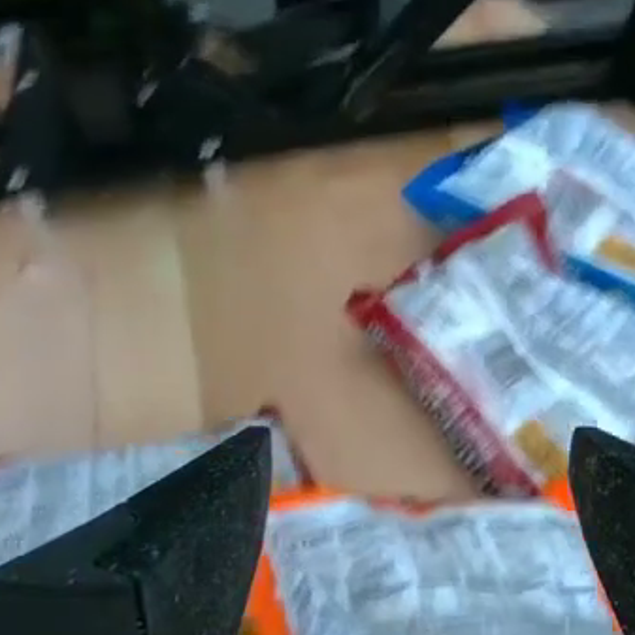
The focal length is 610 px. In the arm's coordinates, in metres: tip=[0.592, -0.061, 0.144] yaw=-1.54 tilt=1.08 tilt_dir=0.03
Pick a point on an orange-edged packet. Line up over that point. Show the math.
Orange-edged packet: at (441, 583)
Where the gripper would land: (399, 598)
Error right in the picture ~ 0.012 m
Error up in the picture ~ 0.006 m
Picture right, in the arm's axes = (cos(yaw), sin(yaw)) = (cos(-1.54), sin(-1.54)) = (0.031, -1.000)
Picture up, in the arm's axes = (-sin(yaw), cos(yaw)) = (1.000, 0.031)
Move = error right * picture right + error up * picture up = 0.012 * (0.031, -1.000) + 0.006 * (1.000, 0.031) = (0.006, -0.012) m
New position = tip + move = (0.592, -0.061) + (0.006, -0.012) = (0.598, -0.073) m
Length of the move = sqrt(0.006**2 + (-0.012)**2) = 0.013 m
Already lined up (within 0.02 m)? 0.013 < 0.02, so yes
